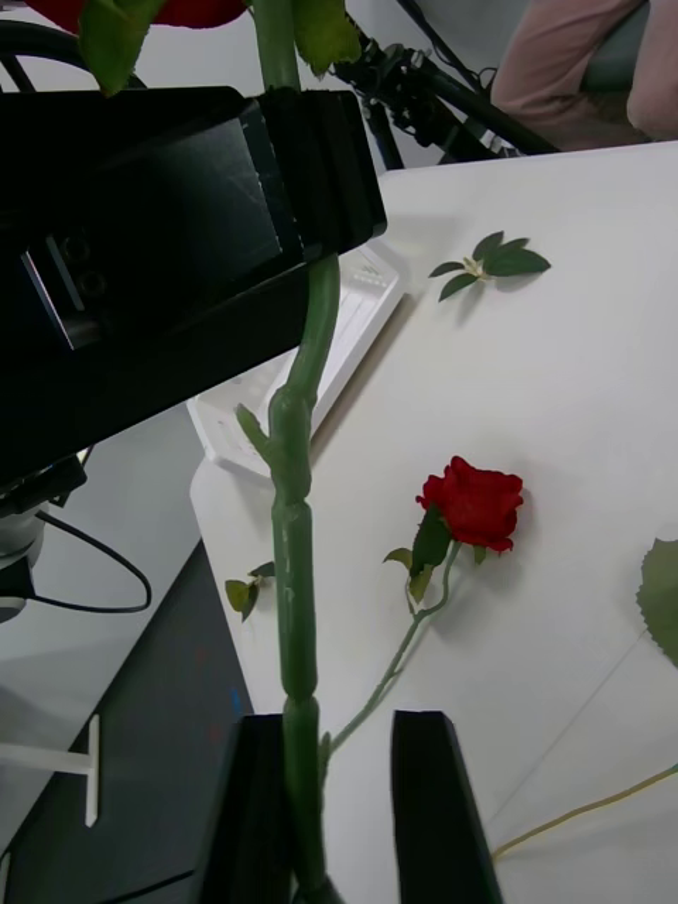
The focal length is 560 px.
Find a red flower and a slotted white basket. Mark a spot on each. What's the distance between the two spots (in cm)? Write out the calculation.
Red flower: at (473, 506), depth ~ 43.7 cm
Slotted white basket: at (363, 287), depth ~ 85.6 cm
Gap across the image ~ 30.5 cm
Depth gap = 85.6 - 43.7 = 41.9 cm
Straight-line distance = sqrt(gap across the image**2 + depth gap**2) = sqrt(30.5**2 + 41.9**2) = 51.8 cm
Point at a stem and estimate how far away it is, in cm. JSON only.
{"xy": [391, 673], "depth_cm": 50.1}
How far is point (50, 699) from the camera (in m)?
2.831
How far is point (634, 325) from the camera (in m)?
0.451
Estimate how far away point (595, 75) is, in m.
1.202
